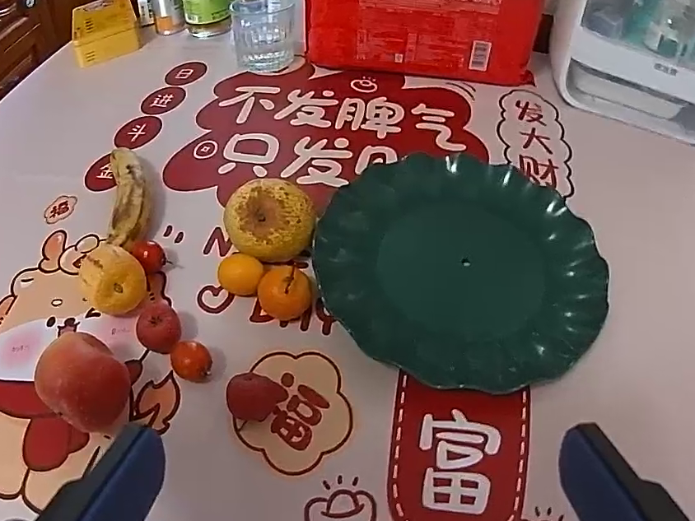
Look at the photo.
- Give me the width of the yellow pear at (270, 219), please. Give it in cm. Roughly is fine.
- 7 cm
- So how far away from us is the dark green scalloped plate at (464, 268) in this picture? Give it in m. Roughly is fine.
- 0.40 m
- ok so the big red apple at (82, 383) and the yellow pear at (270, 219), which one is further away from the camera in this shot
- The yellow pear
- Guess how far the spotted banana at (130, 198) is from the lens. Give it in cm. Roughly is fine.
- 40 cm
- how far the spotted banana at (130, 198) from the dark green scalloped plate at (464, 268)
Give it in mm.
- 289 mm
